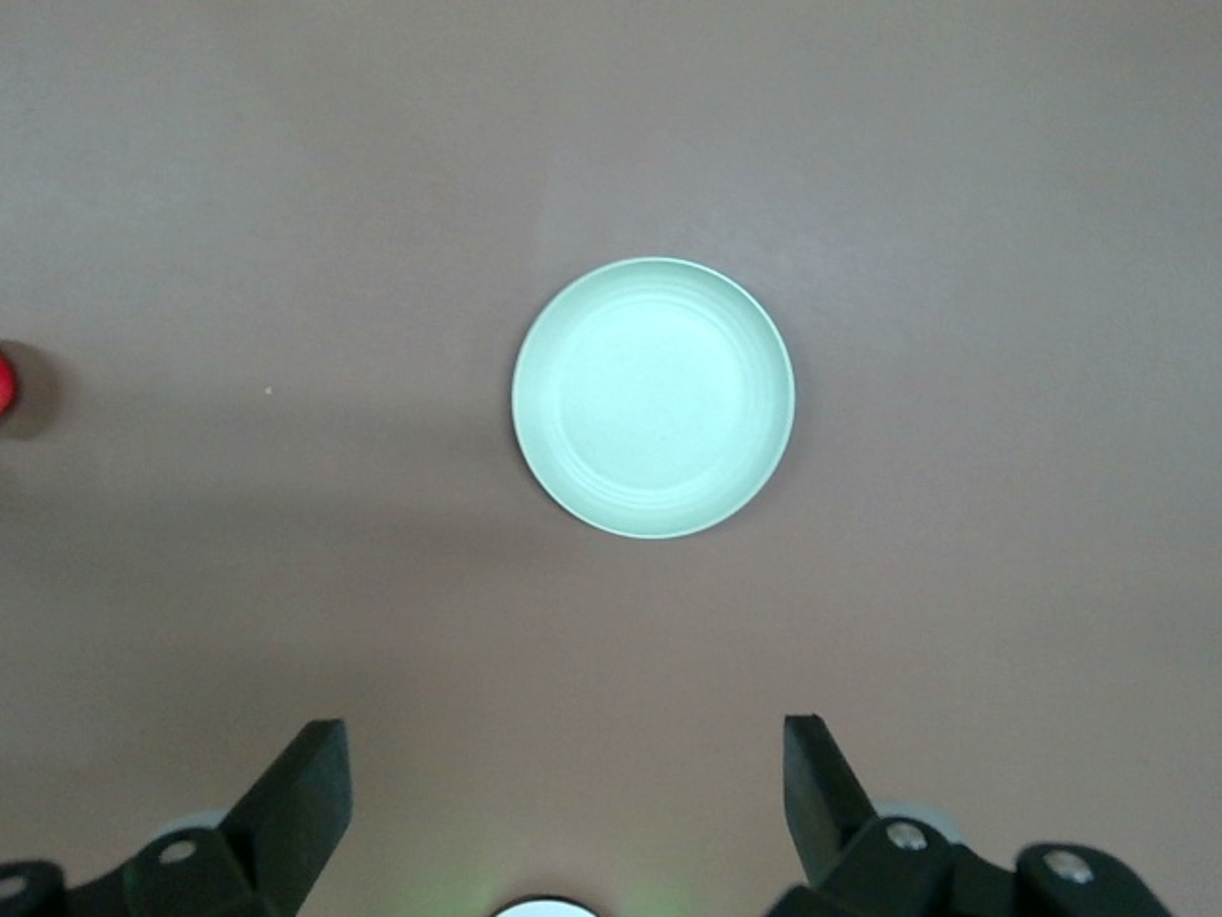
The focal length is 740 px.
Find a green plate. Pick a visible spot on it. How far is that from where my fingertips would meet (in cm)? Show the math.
Where the fingertips would meet: at (567, 730), depth ≈ 16.4 cm
Green plate: at (655, 373), depth ≈ 60.5 cm
Ahead = object depth − fingertip depth = 60.5 − 16.4 = 44.1 cm
Right of the fingertips ≈ 4.4 cm
Down from the fingertips ≈ -13.2 cm
Distance = √(ahead² + right² + down²) = √(44.1² + 4.4² + (-13.2)²) = 46.2 cm
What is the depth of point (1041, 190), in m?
0.584
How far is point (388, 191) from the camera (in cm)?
58.4
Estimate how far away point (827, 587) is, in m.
0.640
